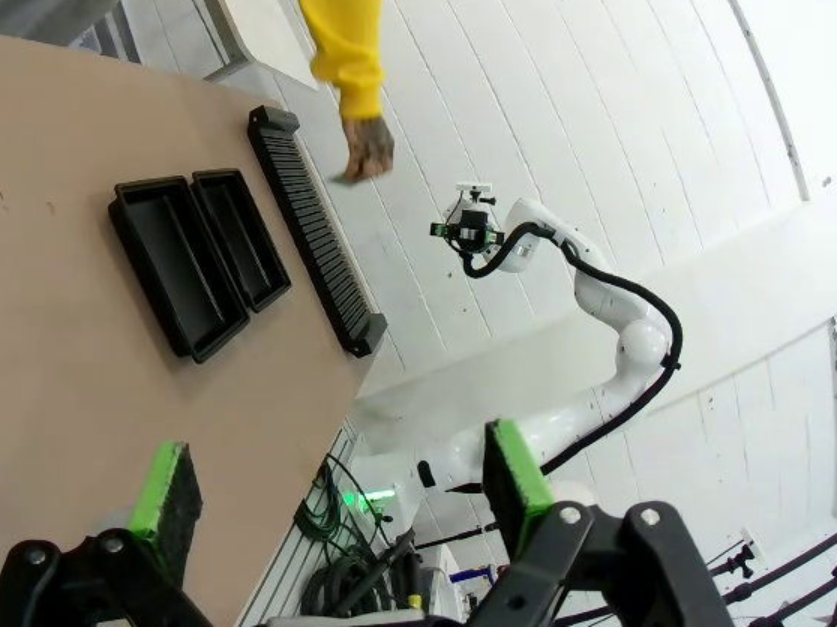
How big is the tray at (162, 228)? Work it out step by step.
Physical size ≈ 18.6 cm
Edges: (141, 182), (217, 349)
Size in the image = √((217 − 141)² + (349 − 182)²) = 183 px
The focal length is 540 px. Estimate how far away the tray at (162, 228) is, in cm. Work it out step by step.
Distance = focal length × physical size ÷ size in the image = 540 × 18.6 ÷ 183 = 54.9 cm
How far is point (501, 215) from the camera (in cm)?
198.1
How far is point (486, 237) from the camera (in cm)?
109.4
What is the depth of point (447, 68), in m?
1.942
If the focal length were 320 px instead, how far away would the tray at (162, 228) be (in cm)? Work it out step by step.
Distance = focal length × physical size ÷ size in the image = 320 × 18.6 ÷ 183 = 32.5 cm
